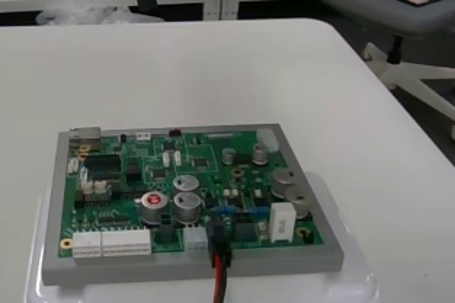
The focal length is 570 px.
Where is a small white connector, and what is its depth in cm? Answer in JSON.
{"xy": [282, 219], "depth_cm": 36.9}
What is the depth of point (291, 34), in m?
1.067
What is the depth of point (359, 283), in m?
0.392
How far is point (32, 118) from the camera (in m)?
0.803
